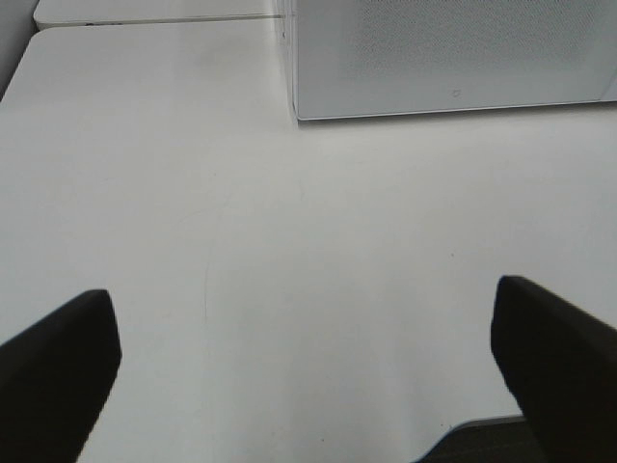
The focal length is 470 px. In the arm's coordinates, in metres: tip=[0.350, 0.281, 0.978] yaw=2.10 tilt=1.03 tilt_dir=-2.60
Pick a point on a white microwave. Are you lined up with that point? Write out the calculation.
White microwave: pixel (364, 57)
Going straight down, the gripper lands: below the picture
Error right in the picture ≈ 0.060 m
Error up in the picture ≈ 0.375 m
Picture right, in the arm's axes = (cos(yaw), sin(yaw)) = (cos(2.10), sin(2.10)) = (-0.505, 0.863)
Picture up, in the arm's axes = (-sin(yaw), cos(yaw)) = (-0.863, -0.505)
Move = error right × picture right + error up × picture up = 0.060 × (-0.505, 0.863) + 0.375 × (-0.863, -0.505) = (-0.354, -0.138) m
Goal = tip + move = (0.350, 0.281) + (-0.354, -0.138) = (-0.004, 0.143) m
Distance to move = √((-0.354)² + (-0.138)²) = 0.380 m
Lined up (within 0.02 m)? 0.380 ≥ 0.02, so no
